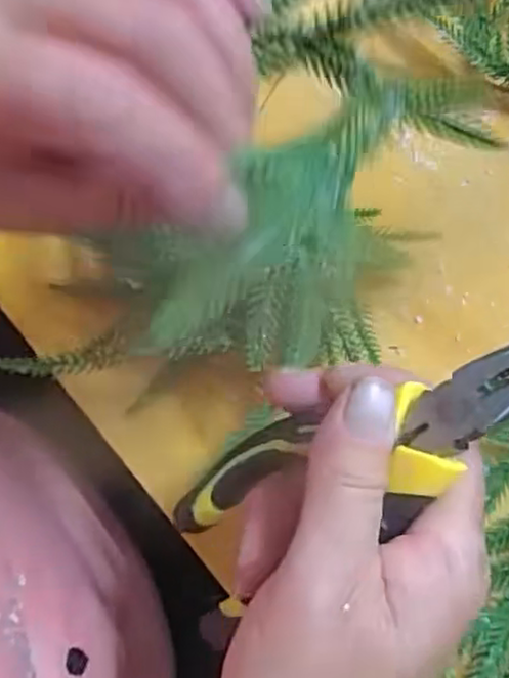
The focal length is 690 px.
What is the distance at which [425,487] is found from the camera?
0.185m

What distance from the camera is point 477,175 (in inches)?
12.50

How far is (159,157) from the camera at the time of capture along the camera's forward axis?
15.5cm

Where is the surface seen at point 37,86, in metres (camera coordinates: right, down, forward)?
(-0.044, -0.054, 0.151)

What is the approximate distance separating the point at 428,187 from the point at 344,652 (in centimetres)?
21.9

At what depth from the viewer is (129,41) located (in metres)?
0.153

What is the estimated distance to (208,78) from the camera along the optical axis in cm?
16.4

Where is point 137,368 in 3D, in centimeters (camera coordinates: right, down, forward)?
(-4.9, 1.1, 32.7)

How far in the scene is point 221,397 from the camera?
1.037 ft

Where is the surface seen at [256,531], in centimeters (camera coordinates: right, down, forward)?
(0.3, 5.4, 21.0)

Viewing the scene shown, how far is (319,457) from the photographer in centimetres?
18.3

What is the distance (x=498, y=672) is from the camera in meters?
0.266

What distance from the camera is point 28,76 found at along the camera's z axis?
0.151 meters
